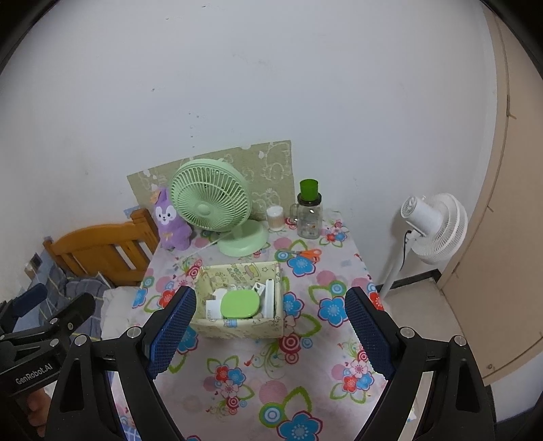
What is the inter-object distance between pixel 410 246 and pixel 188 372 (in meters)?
0.86

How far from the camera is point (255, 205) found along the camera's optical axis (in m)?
0.74

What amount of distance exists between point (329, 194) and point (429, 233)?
16.63 inches

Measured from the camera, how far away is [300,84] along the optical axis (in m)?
0.49

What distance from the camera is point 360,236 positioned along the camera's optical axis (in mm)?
868

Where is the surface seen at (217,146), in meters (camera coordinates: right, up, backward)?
(-0.164, 0.268, -0.600)

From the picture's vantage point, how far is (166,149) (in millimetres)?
584

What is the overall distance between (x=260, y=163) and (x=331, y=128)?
0.26 meters

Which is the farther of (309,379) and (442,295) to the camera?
(442,295)

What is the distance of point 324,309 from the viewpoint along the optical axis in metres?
0.47

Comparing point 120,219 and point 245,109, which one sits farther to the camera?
point 120,219

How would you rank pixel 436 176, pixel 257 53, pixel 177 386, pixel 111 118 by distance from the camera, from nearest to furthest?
1. pixel 177 386
2. pixel 257 53
3. pixel 111 118
4. pixel 436 176

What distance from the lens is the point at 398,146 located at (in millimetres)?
607

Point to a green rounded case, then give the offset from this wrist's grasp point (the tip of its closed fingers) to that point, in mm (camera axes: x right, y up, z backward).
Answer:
(240,304), offset (-67, -123, -315)

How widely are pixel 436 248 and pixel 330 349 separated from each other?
0.54 metres

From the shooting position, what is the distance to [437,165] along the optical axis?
646mm

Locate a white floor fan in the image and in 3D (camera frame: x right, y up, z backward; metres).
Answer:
(431, 227), at (0.593, 0.017, -0.599)

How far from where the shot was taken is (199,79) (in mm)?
456

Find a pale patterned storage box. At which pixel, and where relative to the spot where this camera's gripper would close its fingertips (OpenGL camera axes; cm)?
(238, 327), offset (-6.4, -15.1, -24.8)

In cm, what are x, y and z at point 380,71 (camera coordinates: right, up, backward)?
(34.9, 50.7, -43.9)
